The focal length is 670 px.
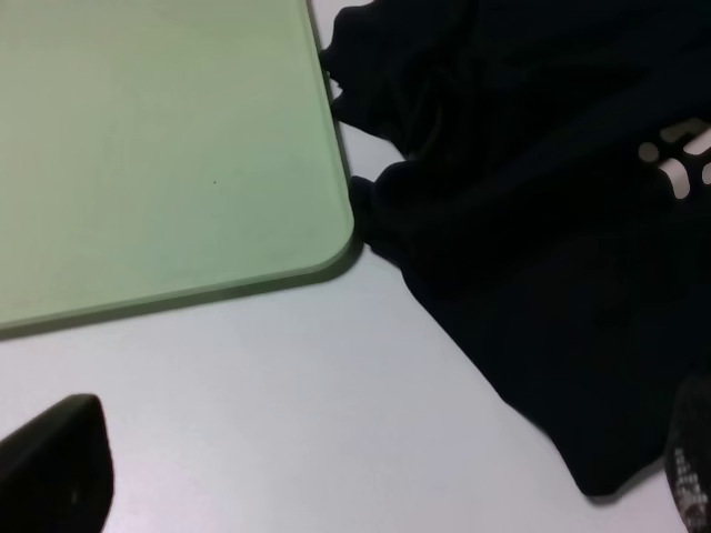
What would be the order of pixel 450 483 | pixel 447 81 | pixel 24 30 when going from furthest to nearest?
1. pixel 24 30
2. pixel 447 81
3. pixel 450 483

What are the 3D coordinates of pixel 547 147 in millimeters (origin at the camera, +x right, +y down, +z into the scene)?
(120, -72, 423)

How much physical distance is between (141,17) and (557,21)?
12.64 inches

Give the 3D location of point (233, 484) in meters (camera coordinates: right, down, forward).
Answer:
(-0.062, 0.114, 0.349)

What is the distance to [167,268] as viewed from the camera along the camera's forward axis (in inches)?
16.43

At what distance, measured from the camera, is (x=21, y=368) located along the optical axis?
389mm

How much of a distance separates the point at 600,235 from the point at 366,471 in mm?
202

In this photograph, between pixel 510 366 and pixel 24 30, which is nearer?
pixel 510 366

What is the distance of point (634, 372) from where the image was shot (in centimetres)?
37.0

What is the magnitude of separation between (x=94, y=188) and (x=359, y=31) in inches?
8.78

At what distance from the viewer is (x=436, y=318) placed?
39.5cm

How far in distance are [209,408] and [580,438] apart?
19.7cm

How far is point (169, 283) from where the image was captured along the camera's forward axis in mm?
411

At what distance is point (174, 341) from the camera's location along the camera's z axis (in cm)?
39.3

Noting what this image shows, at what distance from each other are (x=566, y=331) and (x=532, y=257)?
0.051 metres

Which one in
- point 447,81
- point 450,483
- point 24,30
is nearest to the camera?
point 450,483

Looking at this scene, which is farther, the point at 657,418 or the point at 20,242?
the point at 20,242

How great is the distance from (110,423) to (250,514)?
0.306 feet

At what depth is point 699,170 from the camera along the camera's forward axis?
0.440m

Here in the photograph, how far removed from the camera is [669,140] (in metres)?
0.446

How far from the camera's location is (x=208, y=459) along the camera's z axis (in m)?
0.356

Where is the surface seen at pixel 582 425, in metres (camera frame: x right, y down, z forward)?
(0.119, 0.085, 0.355)

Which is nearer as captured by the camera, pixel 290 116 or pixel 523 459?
pixel 523 459
